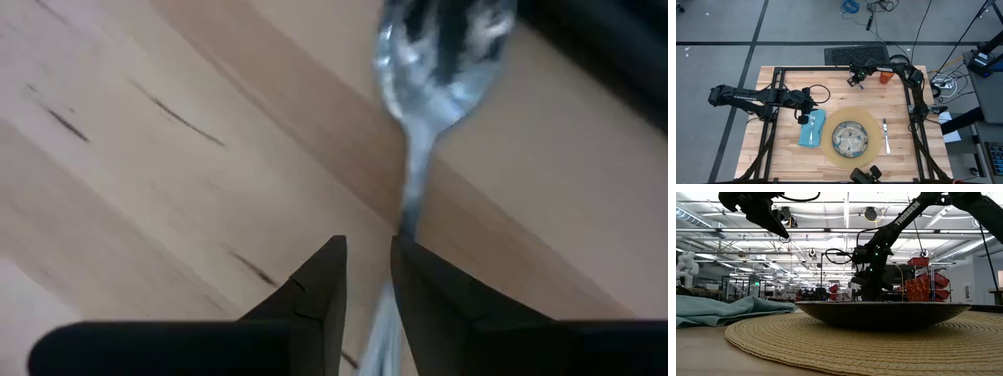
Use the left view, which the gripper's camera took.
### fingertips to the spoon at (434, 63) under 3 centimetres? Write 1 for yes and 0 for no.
0

